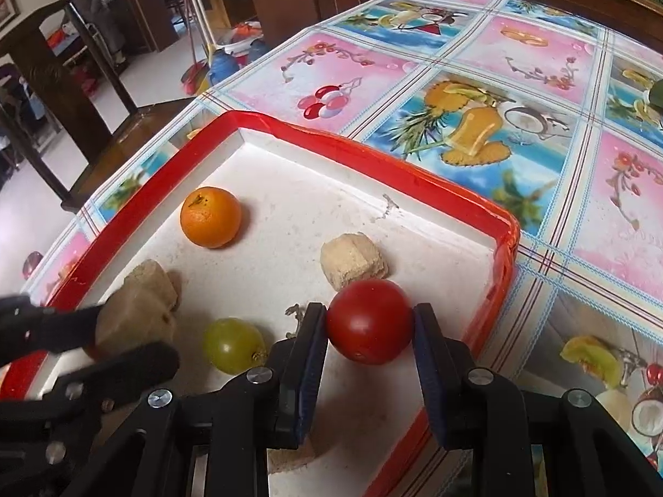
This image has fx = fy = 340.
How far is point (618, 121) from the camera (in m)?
0.205
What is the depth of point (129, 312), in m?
0.104
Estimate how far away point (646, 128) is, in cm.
19.9
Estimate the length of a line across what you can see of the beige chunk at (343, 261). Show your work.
True size ≈ 2.6 cm
Edges: (322, 268), (379, 251)
Size in the image = √((379 - 322)² + (268 - 251)²) = 59 px
